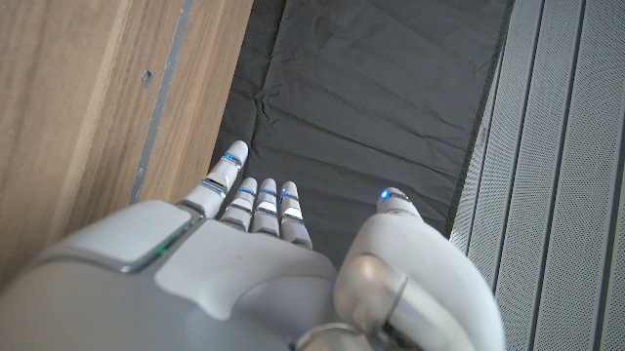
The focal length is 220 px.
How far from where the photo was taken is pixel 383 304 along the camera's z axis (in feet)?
0.163

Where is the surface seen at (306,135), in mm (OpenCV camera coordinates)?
(-6, -127, 646)

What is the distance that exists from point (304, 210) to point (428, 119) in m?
0.528

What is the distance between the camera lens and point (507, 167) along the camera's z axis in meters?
1.325

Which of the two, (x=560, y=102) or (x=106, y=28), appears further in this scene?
(x=560, y=102)

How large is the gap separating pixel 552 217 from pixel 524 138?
0.449 meters

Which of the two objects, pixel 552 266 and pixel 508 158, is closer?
pixel 552 266

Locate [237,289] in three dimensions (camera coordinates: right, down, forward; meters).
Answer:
(-0.019, 0.027, 0.059)

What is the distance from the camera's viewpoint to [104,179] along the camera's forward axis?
174 millimetres

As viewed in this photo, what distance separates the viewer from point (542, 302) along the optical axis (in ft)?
3.381

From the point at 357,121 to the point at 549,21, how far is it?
1545 mm

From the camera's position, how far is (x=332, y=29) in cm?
66.3

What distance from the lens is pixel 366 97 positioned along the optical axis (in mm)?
702

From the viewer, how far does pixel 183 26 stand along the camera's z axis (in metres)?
0.234

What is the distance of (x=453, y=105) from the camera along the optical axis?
0.777 m

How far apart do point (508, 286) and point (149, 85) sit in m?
1.685

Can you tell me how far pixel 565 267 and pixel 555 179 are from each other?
398mm

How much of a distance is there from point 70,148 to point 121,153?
0.049 meters

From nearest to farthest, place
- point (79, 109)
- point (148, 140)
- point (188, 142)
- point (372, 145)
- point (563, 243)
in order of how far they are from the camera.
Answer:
point (79, 109)
point (148, 140)
point (188, 142)
point (372, 145)
point (563, 243)

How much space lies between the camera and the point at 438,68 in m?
0.758

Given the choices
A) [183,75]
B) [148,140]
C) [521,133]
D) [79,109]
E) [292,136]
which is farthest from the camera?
[521,133]

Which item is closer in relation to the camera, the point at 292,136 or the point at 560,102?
the point at 292,136

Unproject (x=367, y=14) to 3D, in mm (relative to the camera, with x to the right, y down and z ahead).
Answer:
(190, -492, 690)
